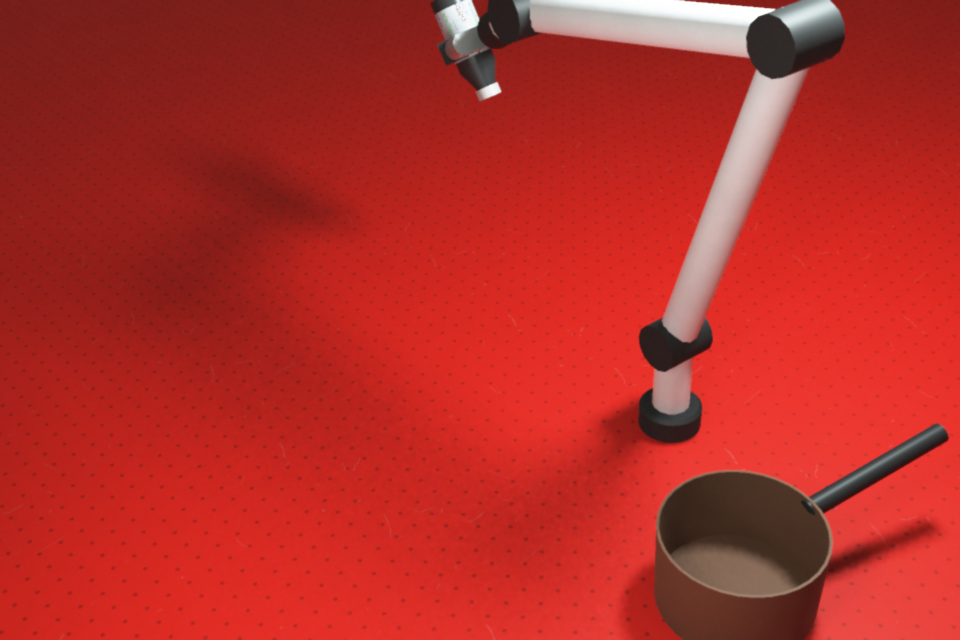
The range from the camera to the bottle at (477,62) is 1.4 m.
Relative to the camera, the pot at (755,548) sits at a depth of 1.2 m.
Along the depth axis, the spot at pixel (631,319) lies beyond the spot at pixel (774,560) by 0.4 m.
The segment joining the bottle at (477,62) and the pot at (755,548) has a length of 0.7 m.
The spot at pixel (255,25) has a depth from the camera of 2.5 m.
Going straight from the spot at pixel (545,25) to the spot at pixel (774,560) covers 0.6 m.
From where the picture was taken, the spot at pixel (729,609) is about 1.1 m away.
